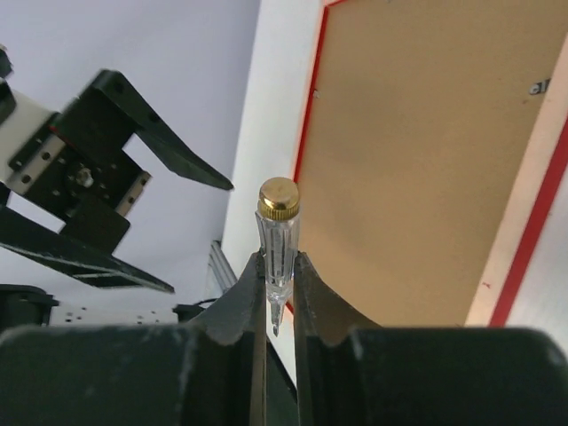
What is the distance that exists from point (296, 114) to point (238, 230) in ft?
1.071

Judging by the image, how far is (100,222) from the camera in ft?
0.921

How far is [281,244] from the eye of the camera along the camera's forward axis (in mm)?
124

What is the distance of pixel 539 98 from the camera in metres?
0.219

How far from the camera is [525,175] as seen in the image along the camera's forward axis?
0.735 ft

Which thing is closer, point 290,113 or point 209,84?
point 290,113

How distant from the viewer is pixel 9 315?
467mm

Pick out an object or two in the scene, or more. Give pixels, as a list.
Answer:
- small clear-handled screwdriver [278, 235]

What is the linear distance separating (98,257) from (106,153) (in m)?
0.087

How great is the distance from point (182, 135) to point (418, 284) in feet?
2.252

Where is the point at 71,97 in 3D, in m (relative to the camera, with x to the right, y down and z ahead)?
(-0.442, -0.249, 0.709)

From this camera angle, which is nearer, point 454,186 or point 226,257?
point 454,186

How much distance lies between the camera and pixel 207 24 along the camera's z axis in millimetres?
750

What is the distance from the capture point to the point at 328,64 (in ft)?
1.489

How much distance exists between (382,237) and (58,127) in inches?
11.36

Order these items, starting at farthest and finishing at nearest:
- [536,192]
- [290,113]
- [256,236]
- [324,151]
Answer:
1. [256,236]
2. [290,113]
3. [324,151]
4. [536,192]

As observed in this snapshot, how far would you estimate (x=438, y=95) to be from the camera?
0.290 meters

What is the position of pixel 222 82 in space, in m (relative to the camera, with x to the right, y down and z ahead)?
(-0.147, -0.319, 0.810)
